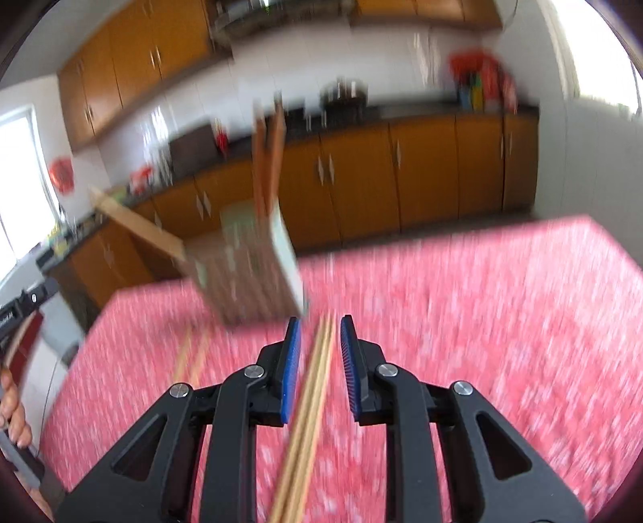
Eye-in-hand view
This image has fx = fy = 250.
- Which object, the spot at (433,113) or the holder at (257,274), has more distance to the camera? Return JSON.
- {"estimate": "spot at (433,113)"}
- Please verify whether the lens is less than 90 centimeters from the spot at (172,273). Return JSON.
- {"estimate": false}
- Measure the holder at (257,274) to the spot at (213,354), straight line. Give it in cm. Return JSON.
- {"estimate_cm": 14.8}
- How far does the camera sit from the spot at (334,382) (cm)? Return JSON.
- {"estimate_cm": 24.5}
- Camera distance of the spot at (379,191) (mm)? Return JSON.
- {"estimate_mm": 1351}
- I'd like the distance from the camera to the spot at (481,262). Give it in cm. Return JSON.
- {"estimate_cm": 33.6}
